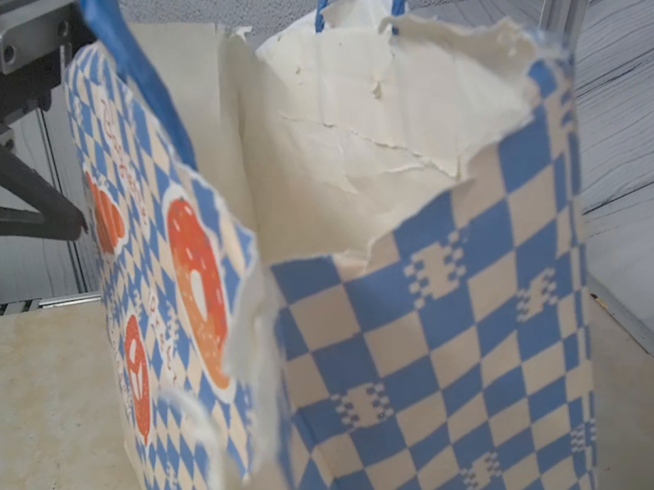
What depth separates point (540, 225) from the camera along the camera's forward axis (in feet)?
0.34

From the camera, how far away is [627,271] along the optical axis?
47.8 cm

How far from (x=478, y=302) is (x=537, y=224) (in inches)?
0.78

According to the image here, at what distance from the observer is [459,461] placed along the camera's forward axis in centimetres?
10.7

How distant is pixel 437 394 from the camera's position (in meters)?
0.10

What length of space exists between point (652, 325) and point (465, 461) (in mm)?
430

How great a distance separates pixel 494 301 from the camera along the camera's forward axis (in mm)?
100

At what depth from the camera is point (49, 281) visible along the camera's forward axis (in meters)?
0.58

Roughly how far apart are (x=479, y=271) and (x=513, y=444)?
49mm

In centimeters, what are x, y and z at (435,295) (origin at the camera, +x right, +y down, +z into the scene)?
(2.0, 0.9, 9.0)

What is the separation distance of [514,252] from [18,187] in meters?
0.19

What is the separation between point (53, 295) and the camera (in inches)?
23.20

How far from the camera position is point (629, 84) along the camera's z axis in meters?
0.48

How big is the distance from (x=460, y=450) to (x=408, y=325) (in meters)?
0.04

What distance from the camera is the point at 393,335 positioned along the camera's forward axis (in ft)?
0.28

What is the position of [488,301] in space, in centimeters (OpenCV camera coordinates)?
(3.2, 1.1, 9.8)

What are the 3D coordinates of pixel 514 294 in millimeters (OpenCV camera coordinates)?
(39, 11, 103)
